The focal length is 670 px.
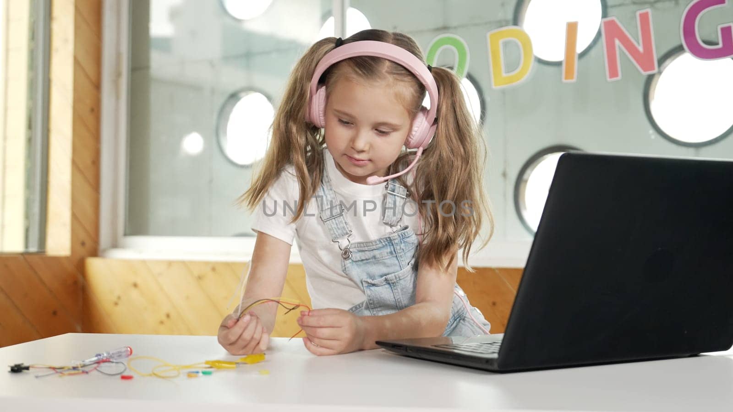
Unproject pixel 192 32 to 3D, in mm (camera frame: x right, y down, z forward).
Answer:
(-777, -777, 3018)

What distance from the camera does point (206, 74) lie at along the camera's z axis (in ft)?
9.73

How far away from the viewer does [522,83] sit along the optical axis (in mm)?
2320

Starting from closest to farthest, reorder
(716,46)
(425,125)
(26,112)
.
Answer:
(425,125) → (716,46) → (26,112)

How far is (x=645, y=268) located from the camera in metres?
0.65

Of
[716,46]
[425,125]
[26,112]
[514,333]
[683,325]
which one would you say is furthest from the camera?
[26,112]

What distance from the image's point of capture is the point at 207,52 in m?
2.97

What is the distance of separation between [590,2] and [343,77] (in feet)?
4.71

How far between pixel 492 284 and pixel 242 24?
1561mm

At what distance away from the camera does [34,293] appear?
2.67 meters

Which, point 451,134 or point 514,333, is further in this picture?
point 451,134

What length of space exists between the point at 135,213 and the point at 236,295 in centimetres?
78

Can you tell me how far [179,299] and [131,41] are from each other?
123 cm

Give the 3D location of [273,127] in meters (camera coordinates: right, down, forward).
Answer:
(-0.18, -0.15, 1.29)

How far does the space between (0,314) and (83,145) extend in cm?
80

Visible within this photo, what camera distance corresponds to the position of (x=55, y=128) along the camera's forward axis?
2883mm

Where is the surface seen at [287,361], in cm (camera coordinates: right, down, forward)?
(-8, 17, 72)

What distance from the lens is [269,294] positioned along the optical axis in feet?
3.82

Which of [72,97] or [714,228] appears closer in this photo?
[714,228]

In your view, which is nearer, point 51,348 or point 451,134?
point 51,348

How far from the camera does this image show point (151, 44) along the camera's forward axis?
309cm

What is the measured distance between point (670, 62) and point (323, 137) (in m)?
1.33

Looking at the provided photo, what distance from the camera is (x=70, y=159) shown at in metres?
2.87
